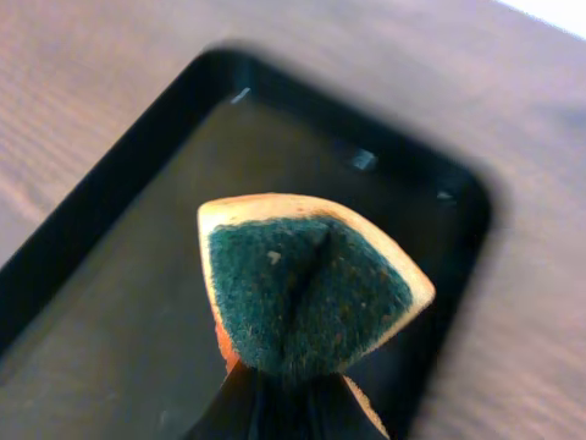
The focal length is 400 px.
Quick one: depth of the surface at (170, 42)? No need to be exact. Spell it out.
Twenty-eight centimetres
What's the length of the vector from the surface at (376, 135) to the rectangular black tray located at (99, 293)? No need to be exact. Spell it out.
Eighteen centimetres
Is the surface at (143, 119) further away from the camera than the surface at (293, 273)? True or false?
True
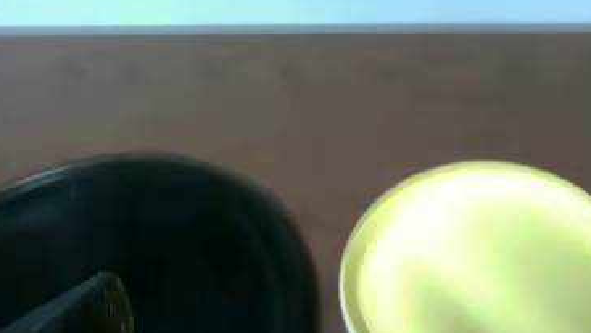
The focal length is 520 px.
Quick one: depth of the surface at (231, 90)? No need to be exact. Spell it out.
Fifty-seven centimetres
What's the length of the vector from the surface at (231, 90) to the surface at (41, 150)? No need to be exact. Spell it out.
Nineteen centimetres
Is the surface at (303, 328) further away from the camera than the surface at (590, 92)? True or false?
False
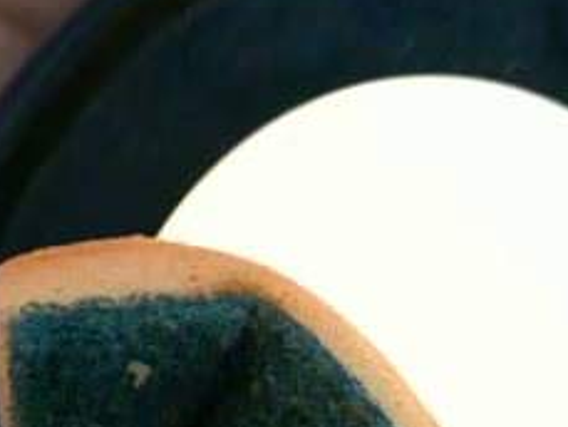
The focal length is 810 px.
Quick one: depth of the surface at (291, 177)? No need to be exact. Spell it out.
Twenty-two centimetres
What's the length of the vector from the surface at (50, 333) to the surface at (291, 177)? No need to be exact. Spell it out.
Fourteen centimetres
Is the surface at (350, 80) further away from the camera than the surface at (50, 333)? True or false?
True
